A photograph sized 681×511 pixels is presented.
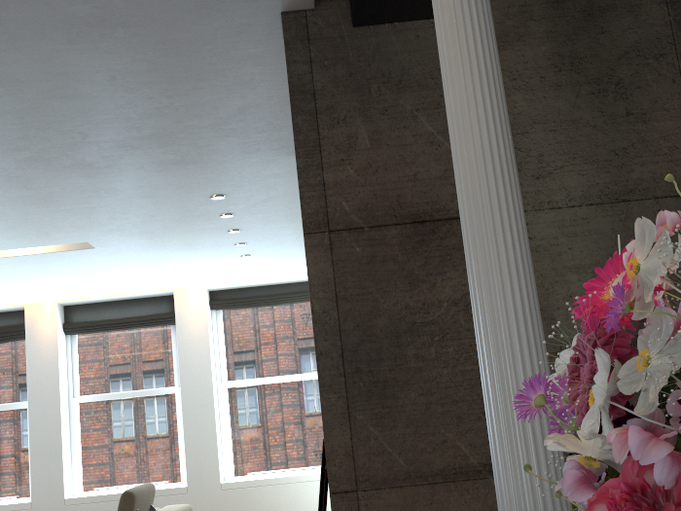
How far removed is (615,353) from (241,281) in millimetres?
9996

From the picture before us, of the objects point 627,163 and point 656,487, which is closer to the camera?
point 656,487

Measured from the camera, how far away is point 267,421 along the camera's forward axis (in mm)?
10557

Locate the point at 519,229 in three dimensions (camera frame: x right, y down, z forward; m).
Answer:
(0.45, -0.07, 2.21)

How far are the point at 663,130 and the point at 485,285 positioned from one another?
69.7 inches

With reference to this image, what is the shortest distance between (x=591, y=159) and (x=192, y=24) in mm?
1753

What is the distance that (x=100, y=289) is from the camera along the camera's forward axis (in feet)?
32.3

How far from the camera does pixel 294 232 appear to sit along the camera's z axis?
7924 millimetres

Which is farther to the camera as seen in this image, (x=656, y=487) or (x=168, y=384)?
(x=168, y=384)

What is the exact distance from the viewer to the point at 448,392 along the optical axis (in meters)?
3.35

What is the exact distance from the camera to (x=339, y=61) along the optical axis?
3.59 metres

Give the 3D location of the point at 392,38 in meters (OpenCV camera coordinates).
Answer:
(0.22, -0.91, 3.62)

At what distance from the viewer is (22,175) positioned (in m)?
5.40

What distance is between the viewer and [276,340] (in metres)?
10.8

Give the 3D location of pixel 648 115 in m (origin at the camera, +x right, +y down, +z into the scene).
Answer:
(1.25, -0.57, 3.57)

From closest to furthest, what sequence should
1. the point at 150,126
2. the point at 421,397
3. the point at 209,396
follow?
1. the point at 421,397
2. the point at 150,126
3. the point at 209,396

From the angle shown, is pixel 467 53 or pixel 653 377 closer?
pixel 653 377

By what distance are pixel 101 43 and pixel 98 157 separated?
1.60m

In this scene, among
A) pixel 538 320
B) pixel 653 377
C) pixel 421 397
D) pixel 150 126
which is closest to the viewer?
pixel 653 377

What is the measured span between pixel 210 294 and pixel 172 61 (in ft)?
22.9

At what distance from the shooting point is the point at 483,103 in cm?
225

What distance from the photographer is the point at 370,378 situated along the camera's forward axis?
3.36 meters

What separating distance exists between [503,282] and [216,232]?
5623mm
